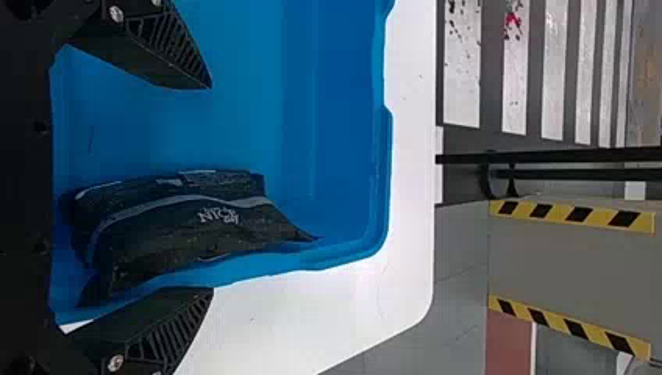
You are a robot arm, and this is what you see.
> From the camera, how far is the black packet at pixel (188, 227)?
Looks like 0.184 m.
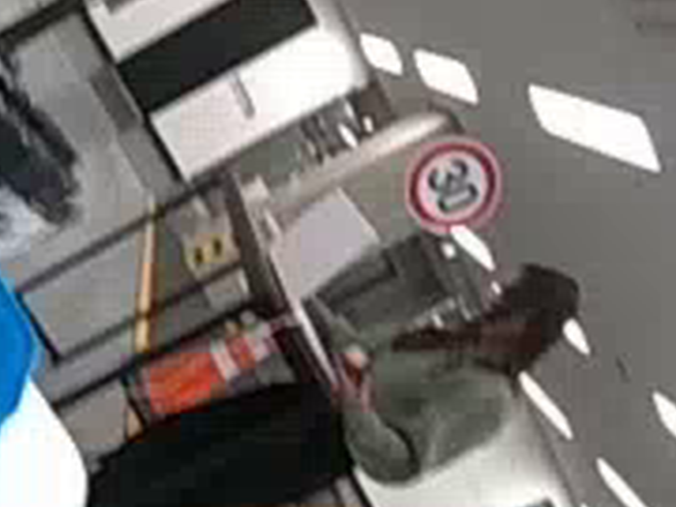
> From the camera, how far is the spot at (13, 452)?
Looks like 0.660 m.
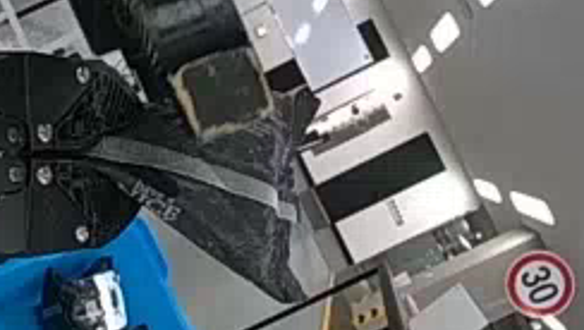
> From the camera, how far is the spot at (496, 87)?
Looks like 4.770 m.
